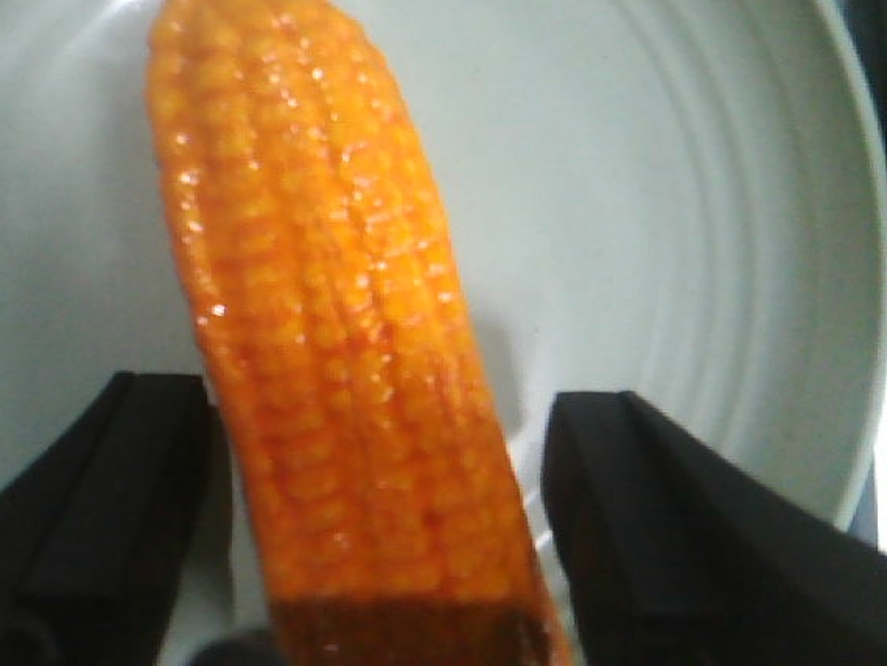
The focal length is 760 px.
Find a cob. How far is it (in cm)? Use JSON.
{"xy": [307, 223], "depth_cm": 10.0}
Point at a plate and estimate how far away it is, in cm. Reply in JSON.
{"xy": [635, 94], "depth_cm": 14.9}
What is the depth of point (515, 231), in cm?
14.6
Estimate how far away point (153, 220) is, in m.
0.129
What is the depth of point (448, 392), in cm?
10.3
